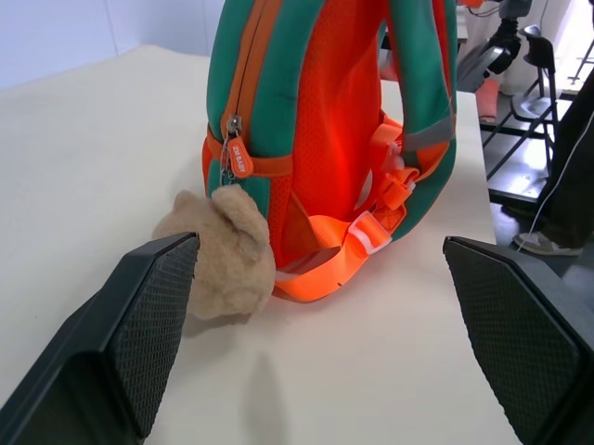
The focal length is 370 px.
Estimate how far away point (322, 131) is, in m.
0.22
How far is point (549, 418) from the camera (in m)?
0.06
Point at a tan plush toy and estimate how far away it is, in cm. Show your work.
Location: (234, 273)
Opposite edges: (203, 198), (227, 314)
Apparent size = sqrt((227 - 203)^2 + (314 - 198)^2) = 118 px
Real size ≈ 6.3 cm
Distance from the camera = focal length * real size / apparent size = 370 * 6.3 / 118 = 19.8 cm
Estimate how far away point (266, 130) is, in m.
0.18
